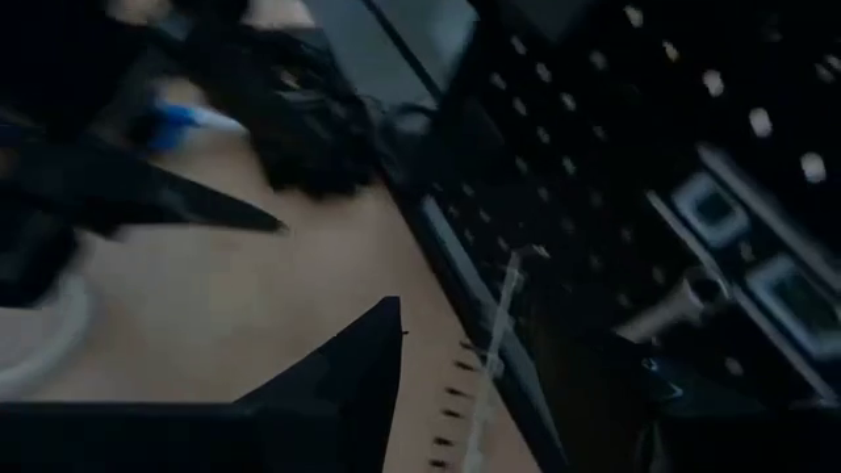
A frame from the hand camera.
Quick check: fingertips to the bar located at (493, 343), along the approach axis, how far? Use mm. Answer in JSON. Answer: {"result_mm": 243}
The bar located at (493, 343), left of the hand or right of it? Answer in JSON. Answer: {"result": "right"}
